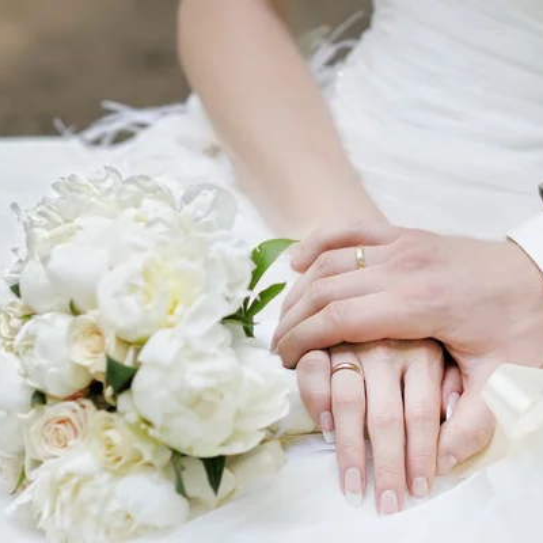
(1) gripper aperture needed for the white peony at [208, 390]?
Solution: 9 centimetres
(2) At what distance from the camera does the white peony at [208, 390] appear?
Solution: 84 centimetres
